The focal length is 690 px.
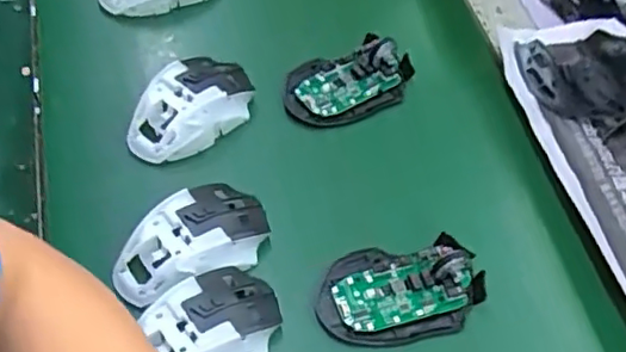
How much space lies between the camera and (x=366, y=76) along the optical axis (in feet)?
2.02

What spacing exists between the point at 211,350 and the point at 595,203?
32.1 centimetres

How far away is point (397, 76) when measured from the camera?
2.047 feet

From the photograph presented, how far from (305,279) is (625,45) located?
0.37 m

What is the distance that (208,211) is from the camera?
0.48 metres

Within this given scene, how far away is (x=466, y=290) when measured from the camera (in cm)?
48.6

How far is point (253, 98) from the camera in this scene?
591 millimetres

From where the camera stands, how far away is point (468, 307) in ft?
1.58

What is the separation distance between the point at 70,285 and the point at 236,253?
0.535 ft

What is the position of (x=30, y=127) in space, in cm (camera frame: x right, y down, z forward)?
(-23.6, -3.9, 56.9)

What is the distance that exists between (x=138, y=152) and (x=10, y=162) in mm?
105

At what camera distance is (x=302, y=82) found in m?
0.60

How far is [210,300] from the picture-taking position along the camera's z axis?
0.43 meters

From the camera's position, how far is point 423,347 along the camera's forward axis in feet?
1.52

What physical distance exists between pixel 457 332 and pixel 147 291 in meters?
0.21

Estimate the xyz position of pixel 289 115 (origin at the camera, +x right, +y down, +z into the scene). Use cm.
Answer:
(-2.2, -4.9, 60.0)

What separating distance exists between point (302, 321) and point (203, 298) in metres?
0.07

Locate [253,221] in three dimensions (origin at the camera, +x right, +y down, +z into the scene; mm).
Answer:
(-44, 34, 501)
